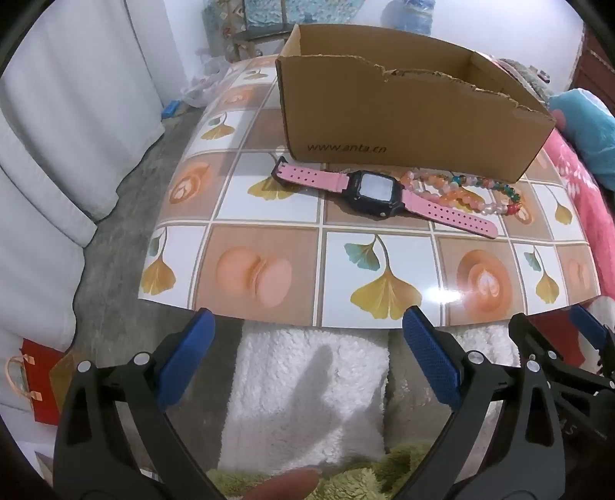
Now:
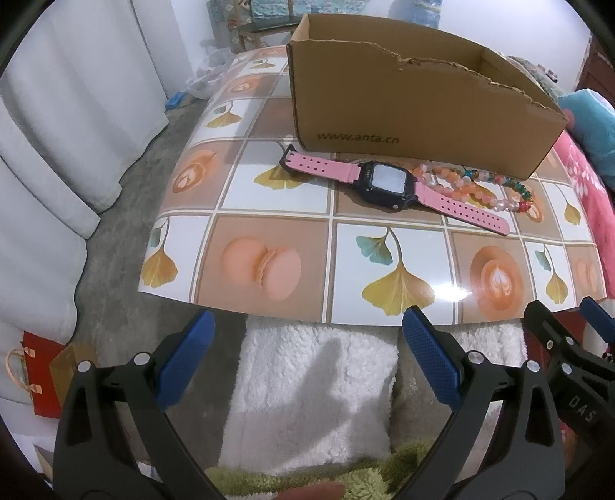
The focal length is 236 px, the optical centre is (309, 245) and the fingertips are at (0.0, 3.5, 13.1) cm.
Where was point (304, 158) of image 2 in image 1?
[294, 170]
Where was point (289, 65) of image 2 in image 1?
[278, 80]
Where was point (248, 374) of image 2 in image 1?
[244, 378]
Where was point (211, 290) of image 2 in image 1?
[207, 298]
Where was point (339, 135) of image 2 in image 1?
[329, 146]
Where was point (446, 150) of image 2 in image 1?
[433, 157]
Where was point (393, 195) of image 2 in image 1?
[380, 204]
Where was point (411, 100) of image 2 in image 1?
[396, 110]
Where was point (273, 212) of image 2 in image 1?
[266, 221]
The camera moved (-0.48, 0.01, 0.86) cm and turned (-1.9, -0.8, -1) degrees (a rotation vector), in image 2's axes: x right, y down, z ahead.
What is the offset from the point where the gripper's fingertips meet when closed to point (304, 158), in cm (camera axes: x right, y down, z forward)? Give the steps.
Same point in image 1: (294, 170)
Lens distortion: small
With the camera's turn undone = (294, 170) rotated by (1.9, 0.8, 1) degrees = (299, 161)
Shift in x = 299 - 304 = -5 px, too small to triangulate
Depth by eye ≈ 19.6 cm
Right of the camera ≈ -0.4 cm
Down from the camera ≈ -7.5 cm
Offset = (right, down, depth) - fingertips = (-0.4, -7.5, 19.6) - (0.0, 3.5, 13.1) = (-0.4, -11.0, 6.5) cm
Between the fingers? no
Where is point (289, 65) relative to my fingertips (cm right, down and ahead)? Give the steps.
Same point in image 1: (278, 80)
Lens distortion: too large to triangulate
Depth by eye ≈ 14.5 cm
Right of the camera ≈ -1.6 cm
Down from the camera ≈ -14.0 cm
Offset = (right, down, depth) - fingertips = (-1.6, -14.0, 14.5) - (0.0, 3.5, 13.1) = (-1.6, -17.5, 1.4) cm
Between the fingers? no
